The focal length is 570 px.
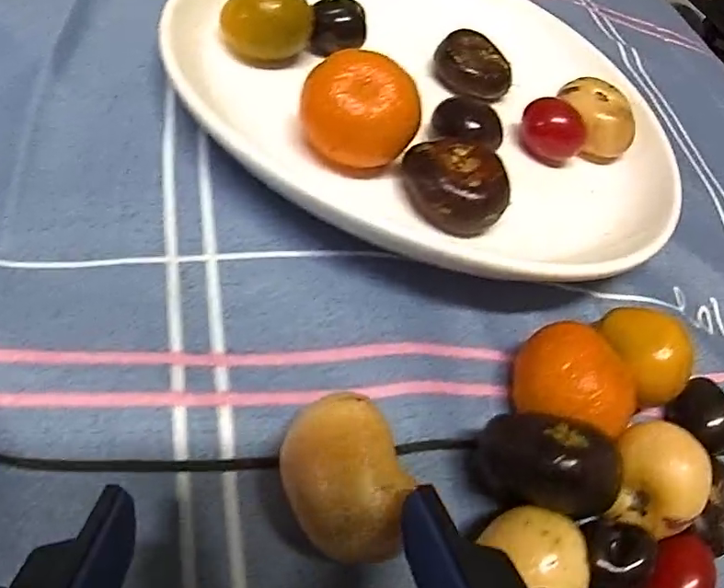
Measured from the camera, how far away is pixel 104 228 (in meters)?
0.18

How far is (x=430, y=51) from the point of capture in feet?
0.96

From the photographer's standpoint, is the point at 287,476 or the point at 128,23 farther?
the point at 128,23

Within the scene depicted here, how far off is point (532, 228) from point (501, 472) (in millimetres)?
121

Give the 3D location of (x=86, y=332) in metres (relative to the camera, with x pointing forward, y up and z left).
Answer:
(0.160, -0.011, 0.085)

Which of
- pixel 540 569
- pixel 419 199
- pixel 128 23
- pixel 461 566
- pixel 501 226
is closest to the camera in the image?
pixel 461 566

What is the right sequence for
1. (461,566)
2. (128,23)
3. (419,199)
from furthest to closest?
(128,23) > (419,199) > (461,566)

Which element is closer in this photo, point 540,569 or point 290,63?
point 540,569

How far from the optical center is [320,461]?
5.10 inches

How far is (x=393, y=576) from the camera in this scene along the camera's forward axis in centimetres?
14.7

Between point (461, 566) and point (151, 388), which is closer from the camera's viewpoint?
point (461, 566)

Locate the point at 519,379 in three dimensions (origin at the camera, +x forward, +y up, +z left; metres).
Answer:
(0.178, -0.027, -0.052)

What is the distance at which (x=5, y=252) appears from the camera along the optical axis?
166 mm

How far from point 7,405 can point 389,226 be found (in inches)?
4.96

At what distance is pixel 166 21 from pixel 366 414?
0.593 ft

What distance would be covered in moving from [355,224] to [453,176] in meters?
0.05

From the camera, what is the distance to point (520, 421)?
0.15 meters

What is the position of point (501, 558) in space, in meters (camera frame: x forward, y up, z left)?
(0.092, -0.046, -0.027)

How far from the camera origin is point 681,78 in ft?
1.25

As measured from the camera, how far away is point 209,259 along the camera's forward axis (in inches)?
7.37

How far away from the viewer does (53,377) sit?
0.15m

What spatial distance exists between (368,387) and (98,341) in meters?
0.09
